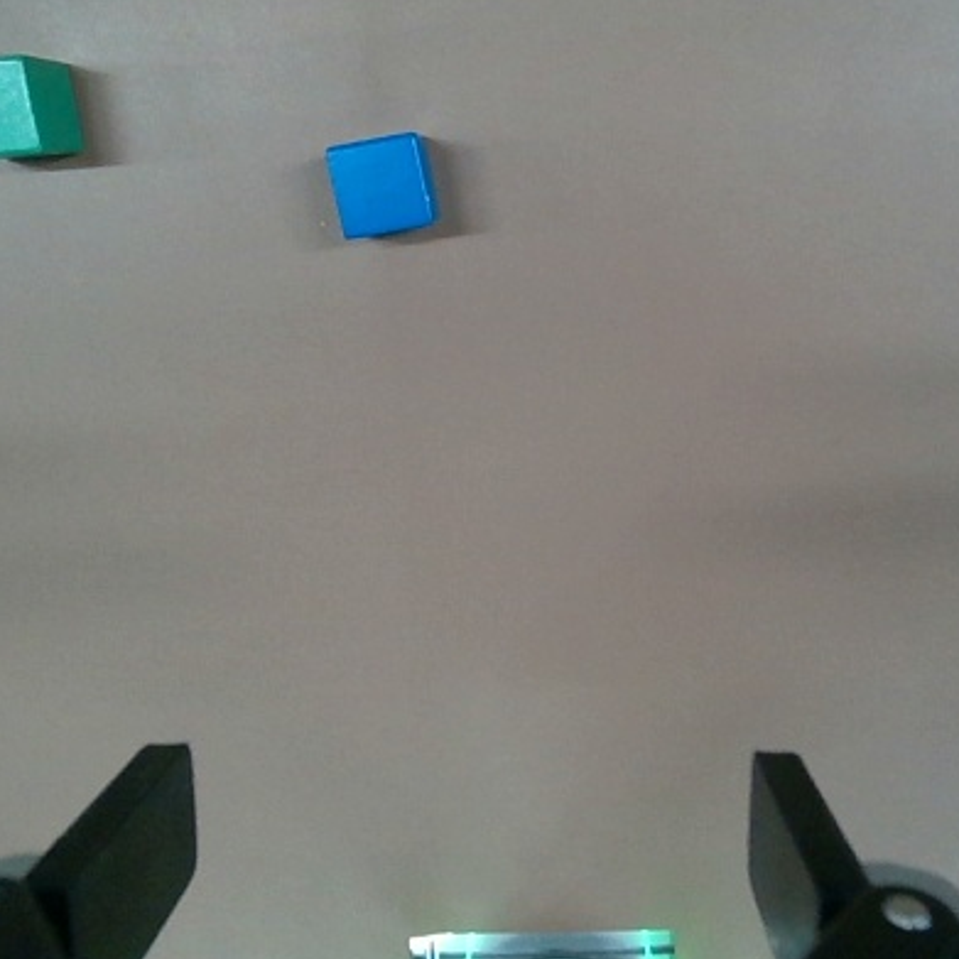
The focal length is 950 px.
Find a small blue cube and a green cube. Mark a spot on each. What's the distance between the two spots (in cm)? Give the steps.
Small blue cube: pixel (383, 190), depth ~ 50.8 cm
Green cube: pixel (8, 106), depth ~ 49.0 cm
Offset in the image plane ~ 19.7 cm
Depth offset = 50.8 - 49.0 = 1.8 cm
Straight-line distance = sqrt(offset in the image plane**2 + depth offset**2) = sqrt(19.7**2 + 1.8**2) = 19.8 cm
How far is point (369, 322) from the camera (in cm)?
57.3
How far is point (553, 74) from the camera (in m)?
0.537
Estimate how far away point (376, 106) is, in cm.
54.0
